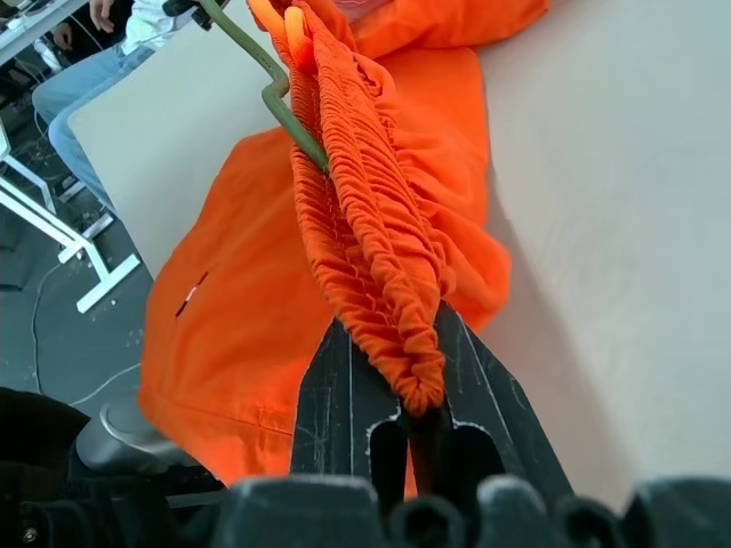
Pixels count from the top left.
**Question:** whether pixel <603, 33> is farther from the viewer than pixel <675, 289>
**Answer:** yes

**Question:** whether pixel <559, 223> is farther from the viewer than pixel <521, 418>
**Answer:** yes

**Question:** whether pixel <696, 262> is farther from the viewer than pixel <458, 394>
**Answer:** yes

**Question:** Looking at this photo, what's the depth of pixel <658, 125>?
**Answer:** 24.5 centimeters

